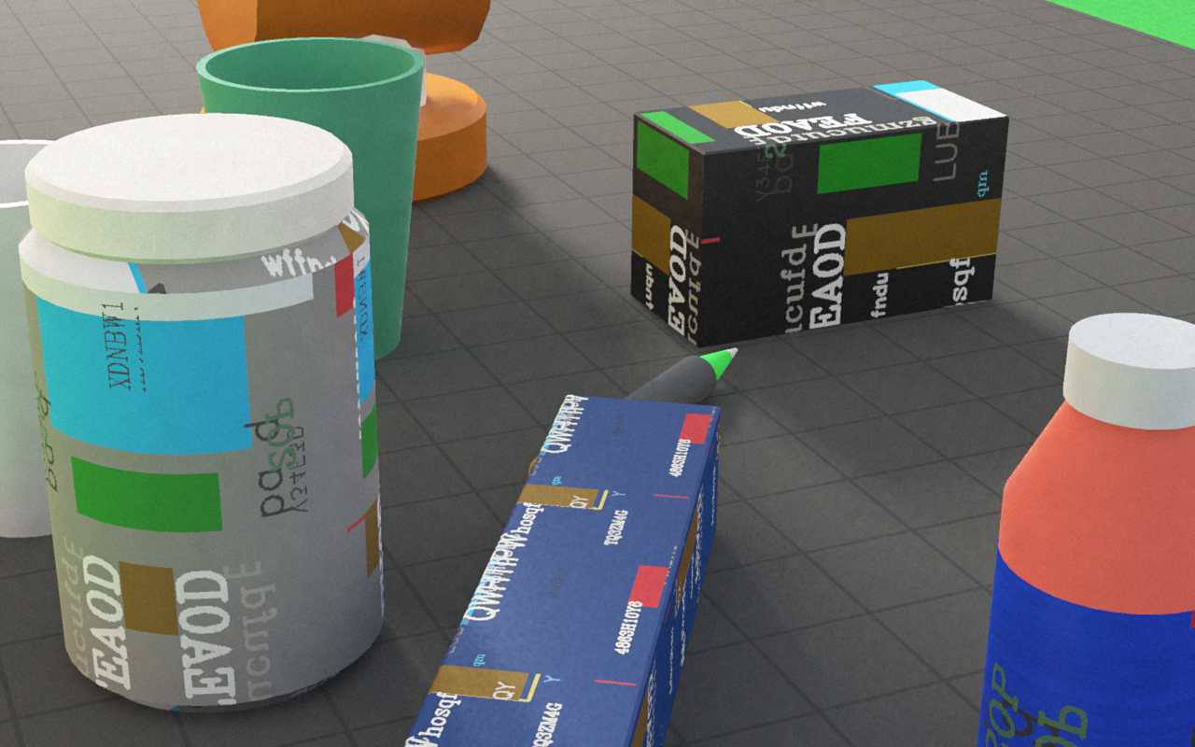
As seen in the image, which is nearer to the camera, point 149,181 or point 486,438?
point 149,181

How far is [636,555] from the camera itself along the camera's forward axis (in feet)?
1.526

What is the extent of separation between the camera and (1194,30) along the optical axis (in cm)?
440.4

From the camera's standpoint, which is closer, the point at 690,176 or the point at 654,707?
the point at 654,707

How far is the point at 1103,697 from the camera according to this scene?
38.8cm

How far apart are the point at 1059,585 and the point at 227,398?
189mm

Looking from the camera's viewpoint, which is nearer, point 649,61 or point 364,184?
point 364,184

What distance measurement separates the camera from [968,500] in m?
0.585

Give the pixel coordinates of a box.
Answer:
(814, 209)

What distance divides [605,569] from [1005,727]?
10.4 cm

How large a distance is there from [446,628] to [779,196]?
0.244 metres

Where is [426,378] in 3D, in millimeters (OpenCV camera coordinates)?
(-60, 2, 669)

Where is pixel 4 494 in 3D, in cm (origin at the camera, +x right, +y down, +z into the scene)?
(-17.2, 3.5, 55.0)

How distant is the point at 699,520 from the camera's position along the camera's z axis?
0.511 meters

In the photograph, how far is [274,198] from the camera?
428 millimetres

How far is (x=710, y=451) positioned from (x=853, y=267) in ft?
0.666

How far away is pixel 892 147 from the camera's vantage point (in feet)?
2.291

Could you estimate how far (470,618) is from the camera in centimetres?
43.7
